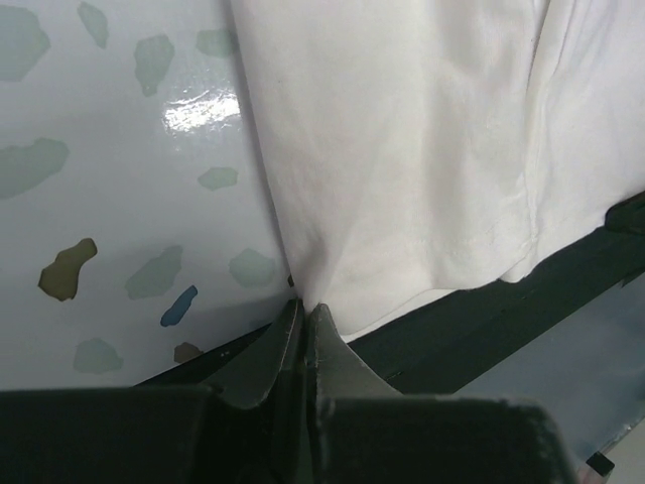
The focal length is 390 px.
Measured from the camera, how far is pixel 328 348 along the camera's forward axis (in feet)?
0.318

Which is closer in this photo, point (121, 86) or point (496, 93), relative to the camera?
point (121, 86)

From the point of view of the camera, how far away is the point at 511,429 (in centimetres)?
3.2

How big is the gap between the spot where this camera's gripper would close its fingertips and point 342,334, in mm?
20

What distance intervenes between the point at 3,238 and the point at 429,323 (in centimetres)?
17.2

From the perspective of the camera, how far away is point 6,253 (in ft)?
0.312

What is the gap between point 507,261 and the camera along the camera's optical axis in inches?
6.80

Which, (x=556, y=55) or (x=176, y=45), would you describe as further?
(x=556, y=55)

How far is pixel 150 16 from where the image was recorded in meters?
0.090

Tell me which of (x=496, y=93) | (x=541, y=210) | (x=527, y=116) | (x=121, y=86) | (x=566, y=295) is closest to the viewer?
(x=121, y=86)

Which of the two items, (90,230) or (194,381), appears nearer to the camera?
(90,230)

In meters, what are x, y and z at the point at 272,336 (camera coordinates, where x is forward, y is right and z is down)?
(0.106, -0.015, 0.024)

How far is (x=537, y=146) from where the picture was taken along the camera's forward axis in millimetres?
172

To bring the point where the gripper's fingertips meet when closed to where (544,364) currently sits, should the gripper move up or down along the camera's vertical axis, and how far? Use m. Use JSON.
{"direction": "down", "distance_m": 0.070}

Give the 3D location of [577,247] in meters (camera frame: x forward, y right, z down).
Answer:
(0.251, 0.161, 0.001)

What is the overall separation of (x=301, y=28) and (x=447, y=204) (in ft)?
0.273

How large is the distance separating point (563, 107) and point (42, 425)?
210 mm

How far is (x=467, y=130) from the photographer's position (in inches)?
5.53

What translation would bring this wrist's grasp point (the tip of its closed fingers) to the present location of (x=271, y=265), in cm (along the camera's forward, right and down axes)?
(-1.0, -1.2, -1.7)

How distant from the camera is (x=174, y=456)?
30 mm

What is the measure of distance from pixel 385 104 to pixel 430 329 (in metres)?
0.120

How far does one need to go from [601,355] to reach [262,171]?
1.348 feet

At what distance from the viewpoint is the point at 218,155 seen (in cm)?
11.2

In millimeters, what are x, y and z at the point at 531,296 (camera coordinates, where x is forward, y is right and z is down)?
(245, 127, 32)

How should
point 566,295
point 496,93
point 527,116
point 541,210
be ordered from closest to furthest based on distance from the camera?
point 496,93 < point 527,116 < point 541,210 < point 566,295

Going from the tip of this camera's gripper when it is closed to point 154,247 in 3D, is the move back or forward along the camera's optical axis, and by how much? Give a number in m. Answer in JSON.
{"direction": "back", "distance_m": 0.035}

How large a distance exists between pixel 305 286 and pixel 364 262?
0.025 meters
